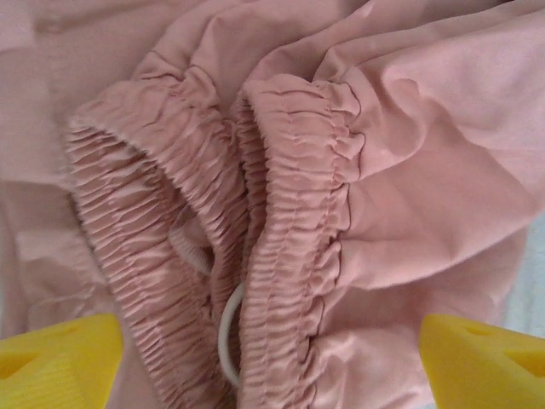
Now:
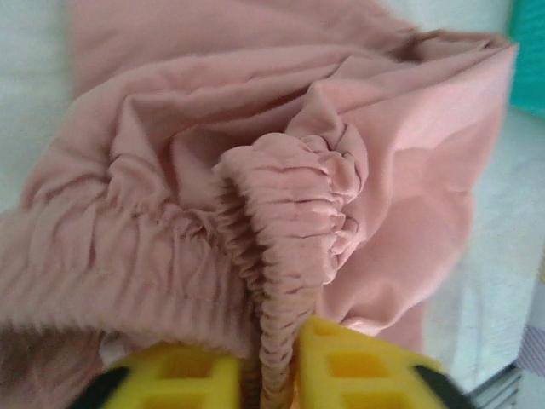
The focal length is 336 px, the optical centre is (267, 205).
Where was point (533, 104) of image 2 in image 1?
out of view
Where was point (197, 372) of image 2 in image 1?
on the gripper
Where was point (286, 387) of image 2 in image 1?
moved
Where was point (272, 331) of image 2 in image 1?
moved
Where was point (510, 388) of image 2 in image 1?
out of view
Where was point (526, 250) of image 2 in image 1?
out of view
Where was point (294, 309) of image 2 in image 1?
moved
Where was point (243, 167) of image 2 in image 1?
moved
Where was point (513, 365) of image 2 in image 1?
out of view
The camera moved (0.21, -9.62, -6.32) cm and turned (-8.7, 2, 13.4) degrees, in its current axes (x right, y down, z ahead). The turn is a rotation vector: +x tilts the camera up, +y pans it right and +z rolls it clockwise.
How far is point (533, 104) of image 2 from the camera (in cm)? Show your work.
In image 1: out of view, so can't triangulate
Estimated depth ≈ 34.2 cm
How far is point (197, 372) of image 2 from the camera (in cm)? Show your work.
In image 1: it moves with the camera, so can't triangulate
Estimated depth ≈ 6.9 cm
